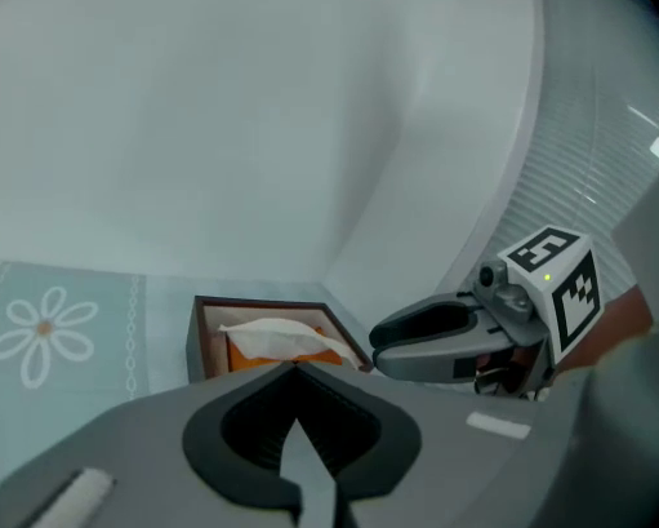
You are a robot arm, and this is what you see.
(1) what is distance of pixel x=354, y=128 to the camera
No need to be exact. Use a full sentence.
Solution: From the lens, pixel x=354, y=128 is about 385 millimeters away.
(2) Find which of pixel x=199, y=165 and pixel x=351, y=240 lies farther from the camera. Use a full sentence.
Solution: Given pixel x=199, y=165 and pixel x=351, y=240, the farther one from the lens is pixel x=351, y=240.
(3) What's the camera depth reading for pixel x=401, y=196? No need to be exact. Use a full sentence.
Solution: Seen from the camera, pixel x=401, y=196 lies at a depth of 481 millimeters.
